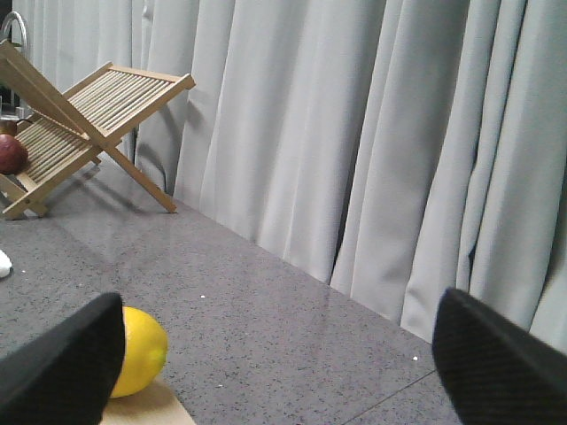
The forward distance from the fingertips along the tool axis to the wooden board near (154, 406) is 159 millimetres.
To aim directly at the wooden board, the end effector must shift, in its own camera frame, down.
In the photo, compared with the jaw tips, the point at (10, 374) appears lower.
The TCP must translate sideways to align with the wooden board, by 98 millimetres left.
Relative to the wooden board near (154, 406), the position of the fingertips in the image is higher.
